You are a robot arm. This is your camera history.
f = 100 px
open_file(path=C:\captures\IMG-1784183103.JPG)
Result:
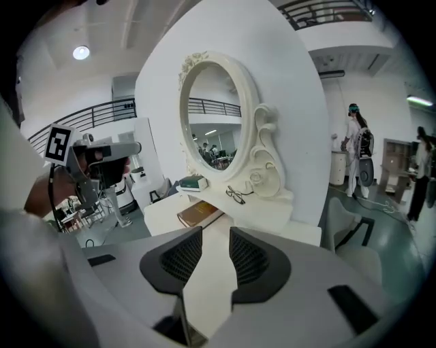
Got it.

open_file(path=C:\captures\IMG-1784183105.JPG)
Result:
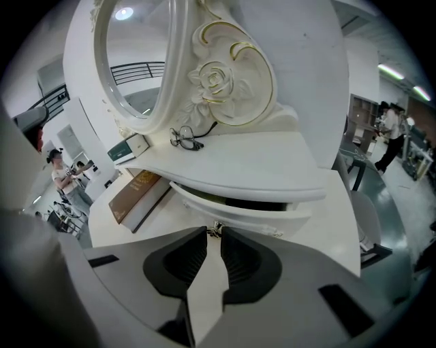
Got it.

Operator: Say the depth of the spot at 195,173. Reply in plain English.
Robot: The spot at 195,173 has a depth from the camera of 12.5 cm.
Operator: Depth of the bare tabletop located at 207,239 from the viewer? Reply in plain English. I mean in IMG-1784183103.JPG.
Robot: The distance from the camera to the bare tabletop located at 207,239 comes out to 36.6 cm.
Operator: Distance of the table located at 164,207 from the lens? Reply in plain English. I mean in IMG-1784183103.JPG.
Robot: The table located at 164,207 has a depth from the camera of 68.8 cm.
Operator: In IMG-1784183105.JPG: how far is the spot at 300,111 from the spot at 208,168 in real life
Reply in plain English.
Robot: The direct distance between the spot at 208,168 and the spot at 300,111 works out to 18.5 cm.
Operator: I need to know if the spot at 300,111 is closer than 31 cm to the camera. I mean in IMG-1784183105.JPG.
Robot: yes
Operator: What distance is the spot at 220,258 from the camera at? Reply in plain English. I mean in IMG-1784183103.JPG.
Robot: The camera is separated from the spot at 220,258 by 28.0 cm.
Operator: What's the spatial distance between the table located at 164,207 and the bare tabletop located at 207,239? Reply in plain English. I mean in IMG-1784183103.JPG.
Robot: The distance from the table located at 164,207 to the bare tabletop located at 207,239 is 47.0 cm.
